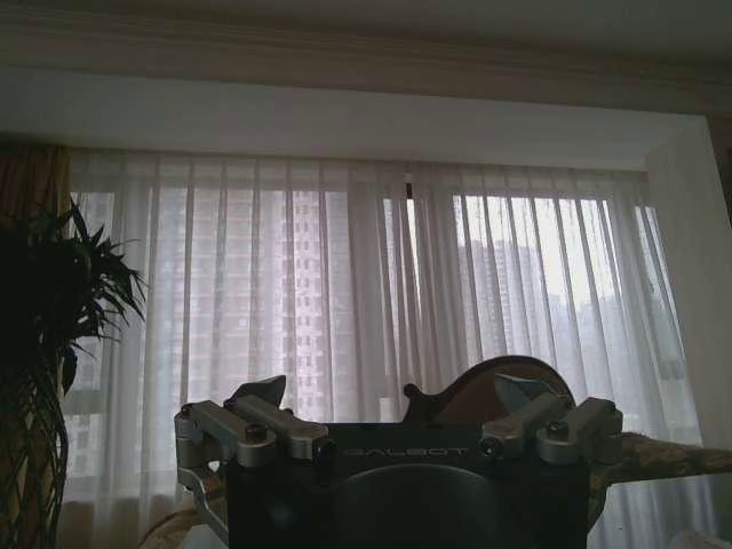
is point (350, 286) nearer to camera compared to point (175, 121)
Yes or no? No
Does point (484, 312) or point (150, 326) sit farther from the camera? Point (484, 312)
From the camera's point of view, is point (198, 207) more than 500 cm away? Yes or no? No
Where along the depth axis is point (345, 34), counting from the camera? 195 cm
